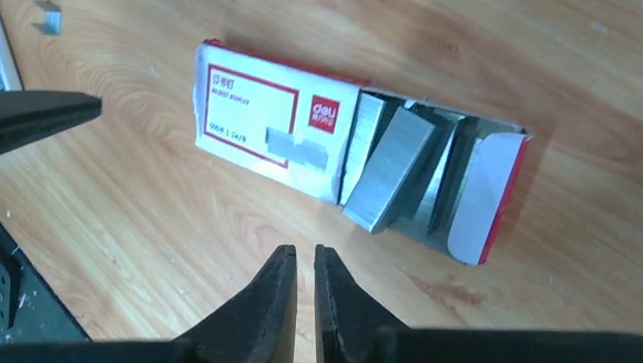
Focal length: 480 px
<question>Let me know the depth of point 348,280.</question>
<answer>Approximately 11.0 centimeters.</answer>
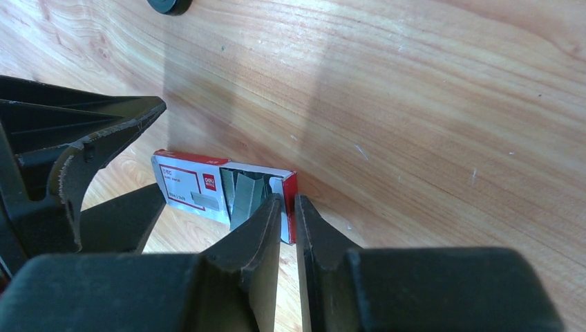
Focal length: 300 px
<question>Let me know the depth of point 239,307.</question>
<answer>Approximately 5.5 centimeters.</answer>
